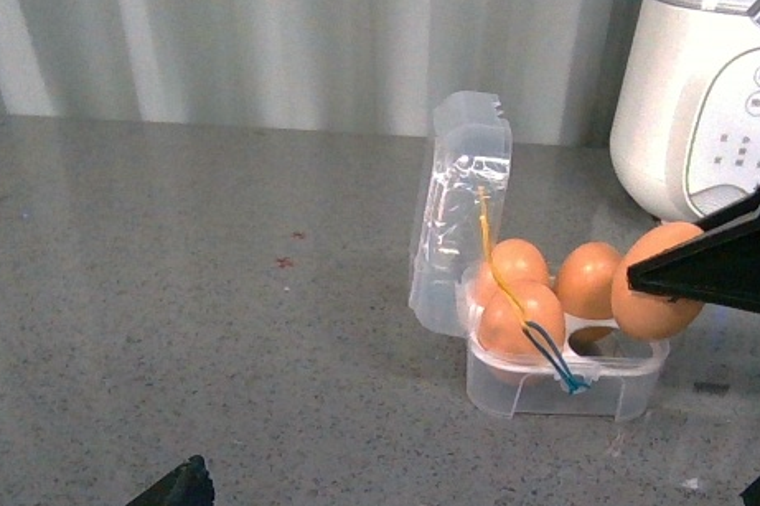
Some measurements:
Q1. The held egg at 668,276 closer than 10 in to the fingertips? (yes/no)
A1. Yes

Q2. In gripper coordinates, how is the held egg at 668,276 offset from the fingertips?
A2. Right: 3.8 in; down: 1.8 in; forward: 7.0 in

